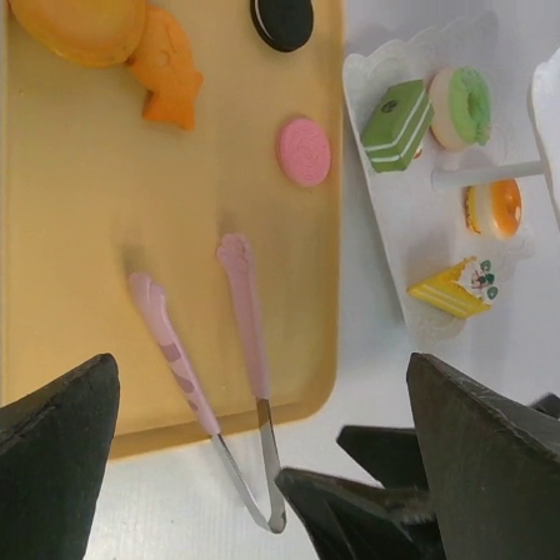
**Question:** Suppose the picture is spun 180°: on which side of the green donut does the pink round at pixel (304, 155) land, right or left?
**Answer:** right

**Question:** Dragging the mouse pointer from the pink round at pixel (304, 155) to the green donut in this image, which way would it move, left or right?
**Answer:** right

